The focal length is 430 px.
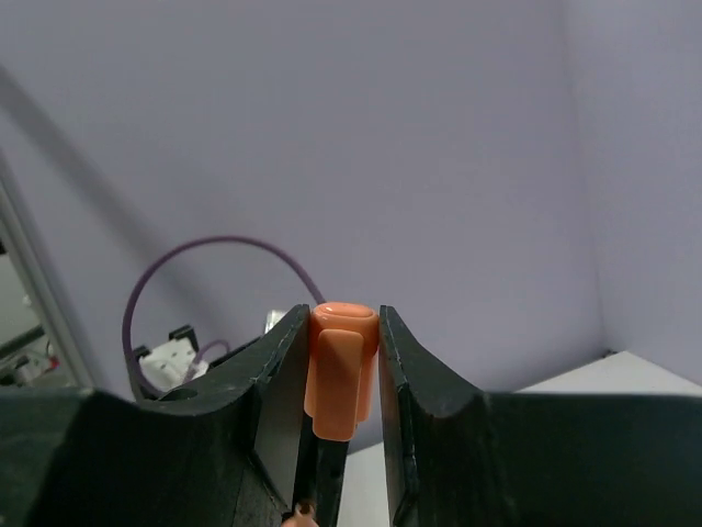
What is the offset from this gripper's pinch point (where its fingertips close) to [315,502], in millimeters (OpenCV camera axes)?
(-24, 140, 132)

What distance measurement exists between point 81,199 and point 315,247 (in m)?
0.39

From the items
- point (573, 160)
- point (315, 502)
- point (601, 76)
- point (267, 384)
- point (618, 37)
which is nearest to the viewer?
point (267, 384)

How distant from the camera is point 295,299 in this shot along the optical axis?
79.6 centimetres

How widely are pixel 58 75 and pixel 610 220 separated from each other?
1.01 meters

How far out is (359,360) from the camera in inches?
5.42

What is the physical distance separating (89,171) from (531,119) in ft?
2.62

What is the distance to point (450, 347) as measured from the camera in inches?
34.75

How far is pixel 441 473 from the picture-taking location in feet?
0.15

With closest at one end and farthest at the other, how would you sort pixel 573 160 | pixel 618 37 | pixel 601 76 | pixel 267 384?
pixel 267 384, pixel 618 37, pixel 601 76, pixel 573 160

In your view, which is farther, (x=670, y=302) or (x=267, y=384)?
(x=670, y=302)

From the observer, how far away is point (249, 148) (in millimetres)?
732

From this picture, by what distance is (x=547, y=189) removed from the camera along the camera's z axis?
2.861ft

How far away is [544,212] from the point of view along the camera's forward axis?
0.88 m

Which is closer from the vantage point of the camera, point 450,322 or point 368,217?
point 368,217

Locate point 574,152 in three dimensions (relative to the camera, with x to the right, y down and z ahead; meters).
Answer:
(0.435, -0.221, 0.871)

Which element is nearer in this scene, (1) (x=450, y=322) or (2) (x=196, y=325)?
(2) (x=196, y=325)

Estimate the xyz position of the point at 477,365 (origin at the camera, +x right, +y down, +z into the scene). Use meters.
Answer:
(0.246, 0.219, 0.903)

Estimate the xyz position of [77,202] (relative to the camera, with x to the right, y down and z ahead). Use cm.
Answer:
(-46.4, -9.5, 69.7)

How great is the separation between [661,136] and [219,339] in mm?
830

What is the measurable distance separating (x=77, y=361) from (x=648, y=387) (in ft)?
3.38

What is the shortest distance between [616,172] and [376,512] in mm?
742

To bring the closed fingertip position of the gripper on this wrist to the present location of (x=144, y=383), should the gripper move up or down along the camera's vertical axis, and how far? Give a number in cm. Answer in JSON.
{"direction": "down", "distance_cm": 14.0}

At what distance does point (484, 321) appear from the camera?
89.0 cm

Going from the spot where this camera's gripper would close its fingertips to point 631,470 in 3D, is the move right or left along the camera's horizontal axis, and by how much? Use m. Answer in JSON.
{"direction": "right", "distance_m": 0.025}

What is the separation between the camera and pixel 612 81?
758 mm

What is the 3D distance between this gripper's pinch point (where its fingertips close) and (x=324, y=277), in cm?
65.3
